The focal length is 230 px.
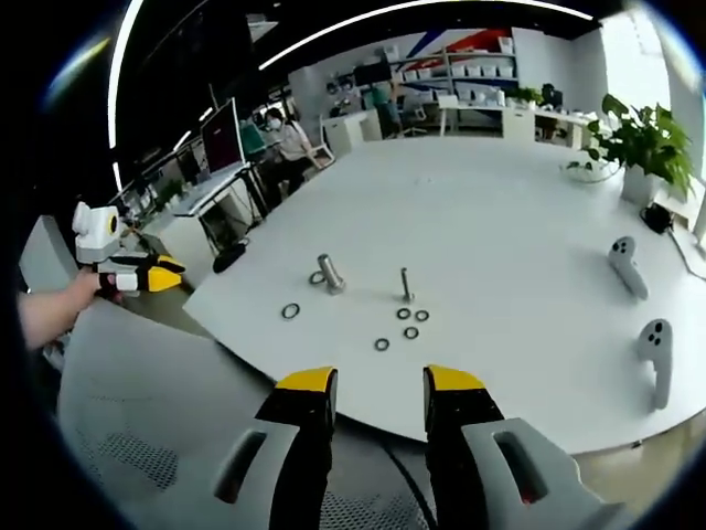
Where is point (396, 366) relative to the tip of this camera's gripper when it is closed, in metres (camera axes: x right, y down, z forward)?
(0.019, 0.061, 0.125)

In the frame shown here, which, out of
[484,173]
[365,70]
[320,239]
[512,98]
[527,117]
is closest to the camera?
[320,239]

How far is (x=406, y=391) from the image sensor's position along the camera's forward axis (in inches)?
8.91

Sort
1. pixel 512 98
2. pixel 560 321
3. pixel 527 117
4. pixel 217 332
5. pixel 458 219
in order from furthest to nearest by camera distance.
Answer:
pixel 512 98, pixel 527 117, pixel 458 219, pixel 217 332, pixel 560 321

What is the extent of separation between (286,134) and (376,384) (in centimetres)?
239.8

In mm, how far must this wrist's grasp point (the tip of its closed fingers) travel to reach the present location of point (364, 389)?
141

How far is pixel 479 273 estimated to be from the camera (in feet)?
1.064

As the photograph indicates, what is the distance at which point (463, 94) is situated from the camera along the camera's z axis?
3.624 meters

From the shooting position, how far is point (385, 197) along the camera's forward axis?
0.581 metres

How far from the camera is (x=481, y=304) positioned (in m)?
0.285

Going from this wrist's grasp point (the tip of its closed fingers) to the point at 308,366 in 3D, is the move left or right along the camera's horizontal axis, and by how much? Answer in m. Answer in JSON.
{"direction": "left", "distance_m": 0.092}

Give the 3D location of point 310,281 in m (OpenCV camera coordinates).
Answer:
(-0.106, 0.027, 0.402)

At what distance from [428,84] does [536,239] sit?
17.490ft

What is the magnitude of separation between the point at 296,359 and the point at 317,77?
17.480 feet

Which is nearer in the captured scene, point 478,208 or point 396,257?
point 396,257

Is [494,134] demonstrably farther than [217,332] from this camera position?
Yes

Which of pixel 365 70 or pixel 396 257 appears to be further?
pixel 365 70

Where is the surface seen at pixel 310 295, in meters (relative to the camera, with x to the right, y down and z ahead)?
(-0.099, 0.049, 0.375)

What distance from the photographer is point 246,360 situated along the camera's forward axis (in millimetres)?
300

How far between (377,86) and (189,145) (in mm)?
3550

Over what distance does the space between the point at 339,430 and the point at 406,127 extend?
4.939 m

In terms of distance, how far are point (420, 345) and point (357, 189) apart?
0.518 m

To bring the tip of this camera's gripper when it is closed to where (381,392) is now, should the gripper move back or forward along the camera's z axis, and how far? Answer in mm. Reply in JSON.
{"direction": "forward", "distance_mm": 105}

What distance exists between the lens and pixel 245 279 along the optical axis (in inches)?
18.06

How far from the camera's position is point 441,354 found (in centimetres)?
24.9

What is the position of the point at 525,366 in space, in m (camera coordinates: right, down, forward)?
(0.175, 0.113, 0.204)

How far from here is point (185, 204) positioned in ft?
2.024
